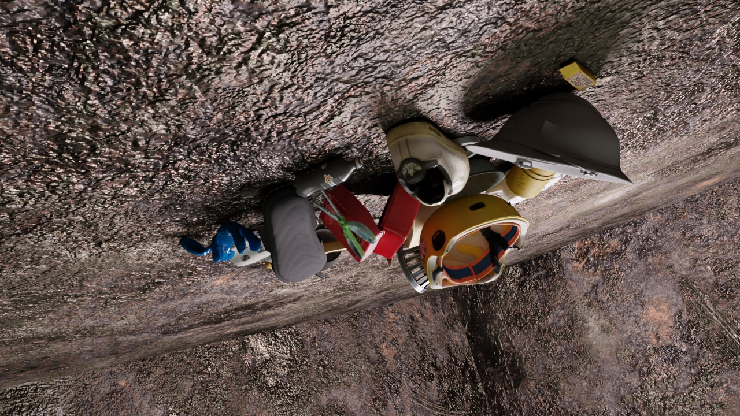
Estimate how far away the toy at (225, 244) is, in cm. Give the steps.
Edges: (188, 252), (252, 231)
Physical size ≈ 11.7 cm
Size in pixels = sqrt((252 - 188)^2 + (252 - 231)^2) = 67 px
Focal length ≈ 530 px
Depth = focal length * physical size / size in pixels = 530 * 11.7 / 67 = 92.6 cm
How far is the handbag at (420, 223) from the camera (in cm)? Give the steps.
Edges: (431, 206), (406, 248)
Physical size ≈ 10.8 cm
Size in pixels = sqrt((431 - 406)^2 + (248 - 206)^2) = 49 px
Depth = focal length * physical size / size in pixels = 530 * 10.8 / 49 = 116.8 cm
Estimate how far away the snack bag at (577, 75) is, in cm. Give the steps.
Edges: (565, 65), (590, 87)
Physical size ≈ 4.6 cm
Size in pixels = sqrt((590 - 565)^2 + (87 - 65)^2) = 33 px
Depth = focal length * physical size / size in pixels = 530 * 4.6 / 33 = 73.9 cm
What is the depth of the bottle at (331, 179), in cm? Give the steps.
Edges: (296, 191), (361, 162)
Physical size ≈ 10.8 cm
Size in pixels = sqrt((361 - 296)^2 + (191 - 162)^2) = 71 px
Depth = focal length * physical size / size in pixels = 530 * 10.8 / 71 = 80.6 cm
